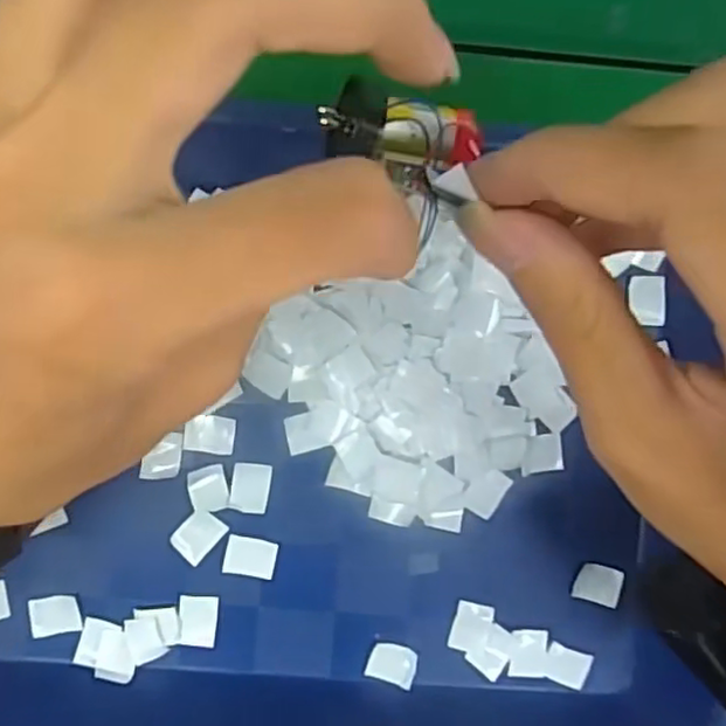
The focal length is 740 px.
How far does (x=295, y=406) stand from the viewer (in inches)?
11.65

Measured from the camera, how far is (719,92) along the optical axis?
0.439 feet

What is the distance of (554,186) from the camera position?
137mm

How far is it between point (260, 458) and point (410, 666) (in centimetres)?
10.5

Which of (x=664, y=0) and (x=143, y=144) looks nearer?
(x=143, y=144)

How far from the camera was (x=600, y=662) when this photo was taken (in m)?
0.315

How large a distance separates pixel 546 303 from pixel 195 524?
0.621ft

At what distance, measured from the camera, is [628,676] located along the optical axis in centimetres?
31.4

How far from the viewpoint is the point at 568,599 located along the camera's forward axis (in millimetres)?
313

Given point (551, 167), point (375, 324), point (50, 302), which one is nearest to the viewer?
point (50, 302)

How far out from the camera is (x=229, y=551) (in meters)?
0.298

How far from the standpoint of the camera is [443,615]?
309 mm

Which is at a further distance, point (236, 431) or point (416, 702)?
point (416, 702)

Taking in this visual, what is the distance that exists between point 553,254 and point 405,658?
21.1 cm

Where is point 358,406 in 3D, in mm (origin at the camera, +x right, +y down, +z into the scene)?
(-2, 17, 294)

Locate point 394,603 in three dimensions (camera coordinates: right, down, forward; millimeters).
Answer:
(12, 99, 307)

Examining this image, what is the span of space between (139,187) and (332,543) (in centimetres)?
21.9

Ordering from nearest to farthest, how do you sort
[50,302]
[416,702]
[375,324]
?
[50,302], [375,324], [416,702]

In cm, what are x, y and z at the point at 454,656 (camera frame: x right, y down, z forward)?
(3.7, 12.0, 31.0)

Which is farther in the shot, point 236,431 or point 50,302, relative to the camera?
point 236,431

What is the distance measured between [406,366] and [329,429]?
40mm

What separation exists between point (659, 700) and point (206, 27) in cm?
31.0

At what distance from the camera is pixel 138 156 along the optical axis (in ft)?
0.347
